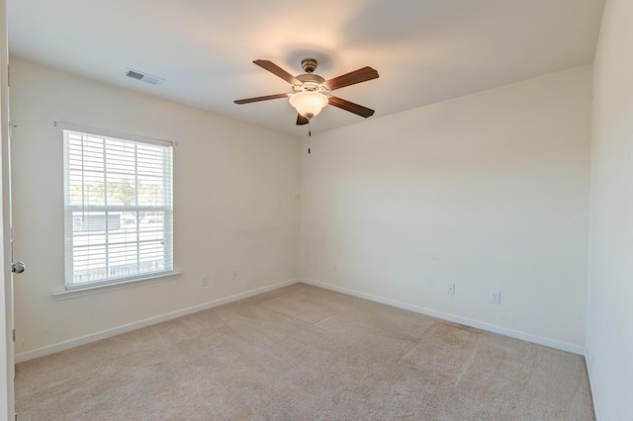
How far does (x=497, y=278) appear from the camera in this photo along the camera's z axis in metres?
2.95

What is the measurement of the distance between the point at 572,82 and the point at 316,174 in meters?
3.17

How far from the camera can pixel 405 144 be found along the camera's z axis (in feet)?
11.9

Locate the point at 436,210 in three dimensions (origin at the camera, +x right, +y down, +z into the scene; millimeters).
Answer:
(1431, -6, 3379)

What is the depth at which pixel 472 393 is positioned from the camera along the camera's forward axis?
202cm

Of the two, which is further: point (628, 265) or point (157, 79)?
point (157, 79)

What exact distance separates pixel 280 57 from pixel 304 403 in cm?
260

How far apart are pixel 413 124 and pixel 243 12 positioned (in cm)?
240

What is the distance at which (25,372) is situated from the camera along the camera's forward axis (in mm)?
2236

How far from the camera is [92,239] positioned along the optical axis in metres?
2.76

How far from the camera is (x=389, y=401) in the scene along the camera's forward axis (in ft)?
6.34

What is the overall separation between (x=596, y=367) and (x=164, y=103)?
4.43m

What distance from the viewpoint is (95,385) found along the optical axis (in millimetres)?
2080

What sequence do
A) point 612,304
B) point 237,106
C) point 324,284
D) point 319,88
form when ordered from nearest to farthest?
1. point 612,304
2. point 319,88
3. point 237,106
4. point 324,284

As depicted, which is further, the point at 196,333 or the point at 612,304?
the point at 196,333

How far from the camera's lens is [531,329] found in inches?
108

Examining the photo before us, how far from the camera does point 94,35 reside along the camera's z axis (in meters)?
2.03

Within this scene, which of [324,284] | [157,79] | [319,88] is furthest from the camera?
[324,284]

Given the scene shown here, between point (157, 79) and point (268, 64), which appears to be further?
point (157, 79)

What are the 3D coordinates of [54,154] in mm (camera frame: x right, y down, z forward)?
(-2331, -498, 2527)

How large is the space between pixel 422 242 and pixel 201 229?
2.78 metres

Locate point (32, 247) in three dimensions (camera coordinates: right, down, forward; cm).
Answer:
(-245, 32, 244)

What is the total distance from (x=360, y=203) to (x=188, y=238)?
234 centimetres
